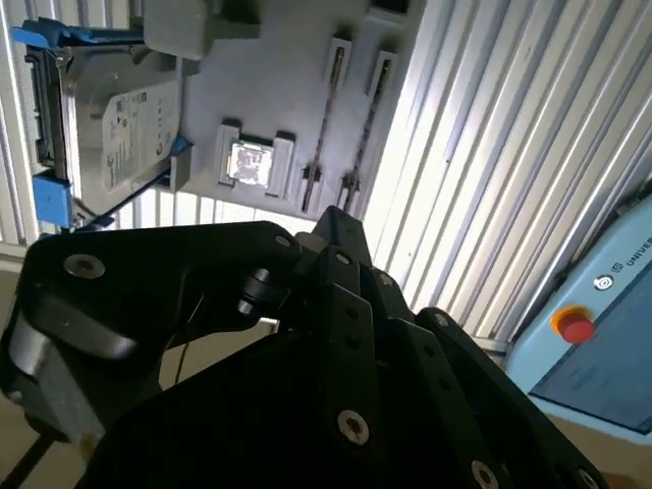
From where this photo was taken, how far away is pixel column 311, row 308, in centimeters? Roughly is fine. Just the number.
10
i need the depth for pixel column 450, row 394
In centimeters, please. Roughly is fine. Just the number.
8
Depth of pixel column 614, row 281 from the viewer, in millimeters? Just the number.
372
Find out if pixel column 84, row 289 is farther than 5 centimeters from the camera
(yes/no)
yes
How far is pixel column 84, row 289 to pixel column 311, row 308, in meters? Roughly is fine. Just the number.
0.05
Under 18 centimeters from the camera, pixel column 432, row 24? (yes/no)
no
